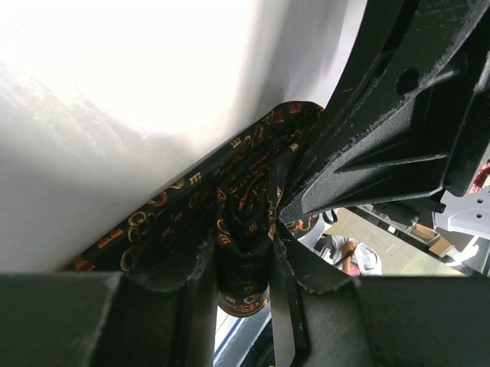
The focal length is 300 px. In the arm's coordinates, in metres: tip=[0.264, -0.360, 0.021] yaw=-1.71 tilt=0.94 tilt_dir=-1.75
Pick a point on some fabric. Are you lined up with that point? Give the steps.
Fabric: pixel (230, 196)
Going straight down, the gripper lands at: (223, 207)
Error right in the image ~ -0.007 m, ignoring height (the point only appears right of the landing spot because of the viewpoint)
Error up in the image ~ 0.025 m
Image right, in the arm's axes = (cos(yaw), sin(yaw)) = (cos(-1.71), sin(-1.71)) = (-0.139, -0.990)
Image up, in the arm's axes = (-sin(yaw), cos(yaw)) = (0.990, -0.139)
Move = error right * image right + error up * image up = -0.007 * (-0.139, -0.990) + 0.025 * (0.990, -0.139) = (0.026, 0.003) m
Goal = tip + move = (0.264, -0.360) + (0.026, 0.003) = (0.290, -0.357) m
Length of the move = sqrt(0.026**2 + 0.003**2) = 0.026 m
Lined up (within 0.02 m)? 0.026 >= 0.02, so no
